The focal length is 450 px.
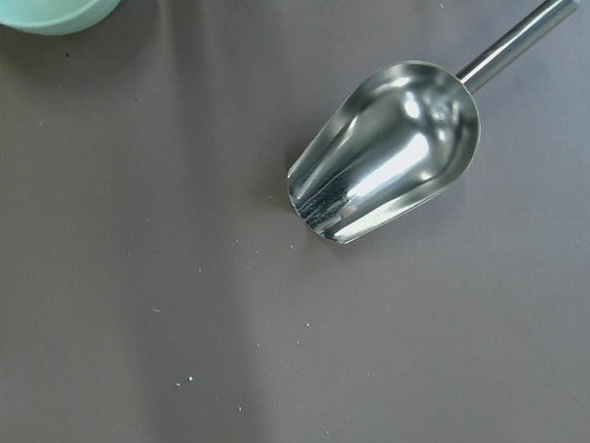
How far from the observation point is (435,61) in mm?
355

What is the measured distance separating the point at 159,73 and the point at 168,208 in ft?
0.35

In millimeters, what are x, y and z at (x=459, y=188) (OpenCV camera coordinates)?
(129, -26, 354)

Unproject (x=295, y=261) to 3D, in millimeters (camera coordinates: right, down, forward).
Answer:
(0, 31, 356)

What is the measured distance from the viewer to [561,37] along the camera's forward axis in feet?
1.16

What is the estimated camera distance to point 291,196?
349mm

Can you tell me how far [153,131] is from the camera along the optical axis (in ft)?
1.17

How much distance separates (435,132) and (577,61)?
0.450 feet

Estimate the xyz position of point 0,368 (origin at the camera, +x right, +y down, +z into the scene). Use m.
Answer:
(-0.235, 0.117, 0.358)

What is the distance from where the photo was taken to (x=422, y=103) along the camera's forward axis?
32.6cm

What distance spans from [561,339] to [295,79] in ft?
0.96

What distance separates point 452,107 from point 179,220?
8.69 inches

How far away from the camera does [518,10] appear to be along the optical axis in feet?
1.16

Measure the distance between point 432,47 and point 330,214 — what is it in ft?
0.51

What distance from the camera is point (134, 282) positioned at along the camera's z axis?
35.7cm

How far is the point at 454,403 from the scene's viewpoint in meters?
0.35

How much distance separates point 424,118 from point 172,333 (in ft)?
0.83

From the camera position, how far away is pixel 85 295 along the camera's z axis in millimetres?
358
